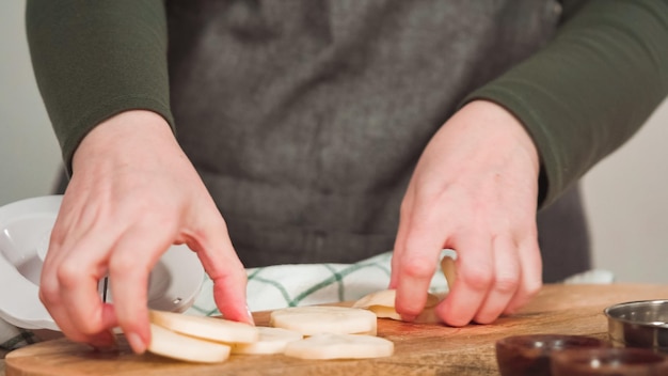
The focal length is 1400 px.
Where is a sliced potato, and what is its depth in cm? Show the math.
Position in the image: (206, 327)
Opposite edges: (150, 317), (258, 337)
Size in the image = sqrt((258 - 150)^2 + (337 - 317)^2) = 110 px
Actual size ≈ 6.2 cm
Depth = focal length * actual size / size in the image = 1400 * 6.2 / 110 = 78.9 cm
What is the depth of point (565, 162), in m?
0.98
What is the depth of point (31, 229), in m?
0.92
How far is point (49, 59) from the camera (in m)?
0.94
